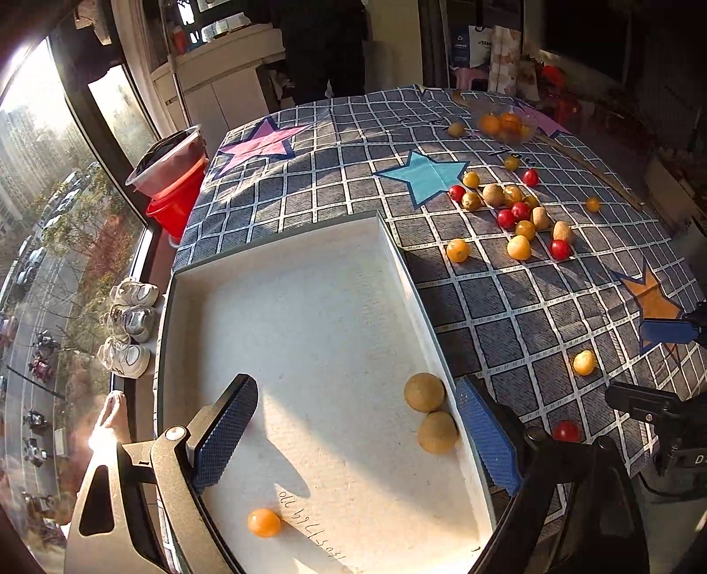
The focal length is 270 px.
Q: What's the camera depth reading for the point at [535, 167]?
A: 31.4 cm
Q: Which is the far one, the point at [389, 334] or the point at [323, 454]?
A: the point at [389, 334]
Q: Which one is deeper in the image, the point at [210, 252] or the point at [329, 413]?
A: the point at [210, 252]
Q: Which is closer: the point at [161, 164], the point at [561, 404]?
A: the point at [561, 404]
Q: distance from the point at [561, 404] to the point at [389, 334]?
A: 15.5 cm
Q: I need the actual distance from the point at [210, 252] to the point at [323, 454], not the on-screen one.
A: 25.4 cm
Q: How far is the point at [161, 164] from the point at [535, 167]?
A: 109.5 cm
